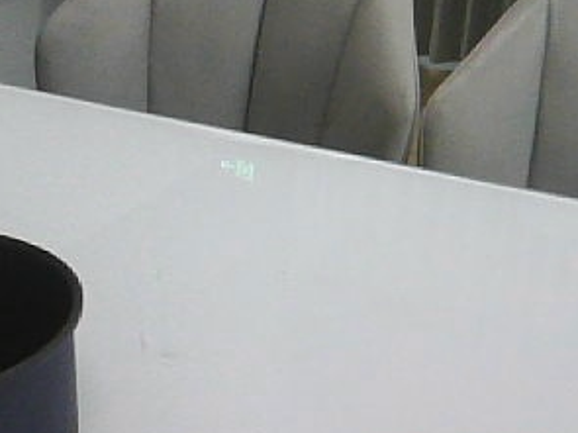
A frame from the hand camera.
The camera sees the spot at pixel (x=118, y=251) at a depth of 72.2 cm.
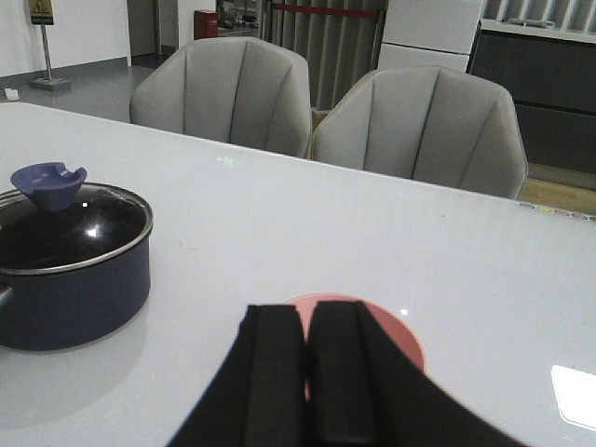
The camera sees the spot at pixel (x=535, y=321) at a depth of 52.3 cm.
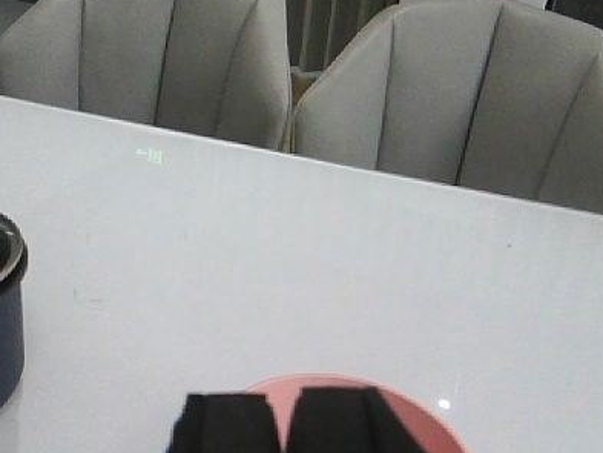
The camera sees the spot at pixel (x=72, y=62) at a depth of 119.6 cm.
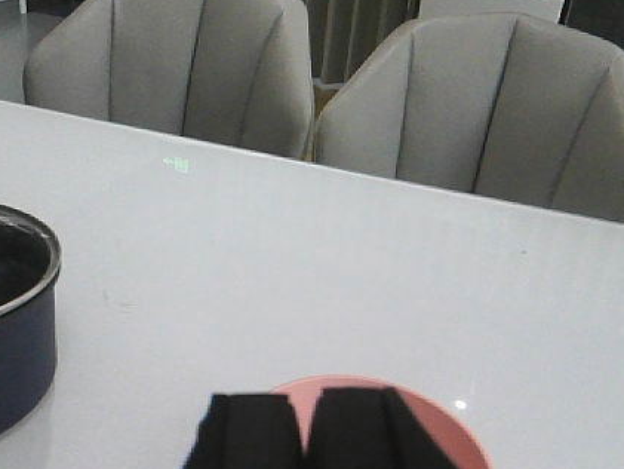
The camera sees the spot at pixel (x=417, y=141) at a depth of 112.7 cm.
